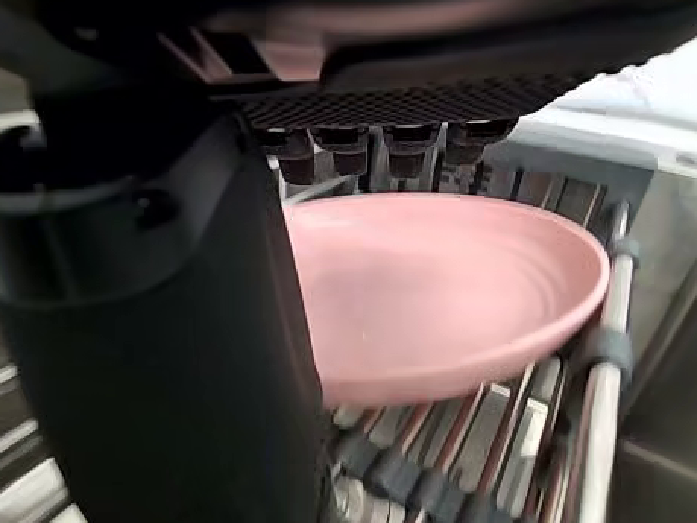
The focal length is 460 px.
[INFO] the spot at pixel (301,329) vs the spot at pixel (143,364) farther: the spot at pixel (301,329)
[INFO] the spot at pixel (255,269) depth (from camera): 2.4 in
[INFO] deeper of the spot at pixel (351,242) and the spot at pixel (181,175): the spot at pixel (351,242)
[INFO] Distance (the spot at pixel (351,242), the spot at pixel (255,269)): 8.4 in
[INFO] distance from camera to the spot at pixel (81,415): 2.1 in
[INFO] measured depth of the spot at pixel (538,75): 2.2 in
[INFO] 3D distance between the spot at pixel (301,329) and the spot at pixel (181,175): 1.4 in
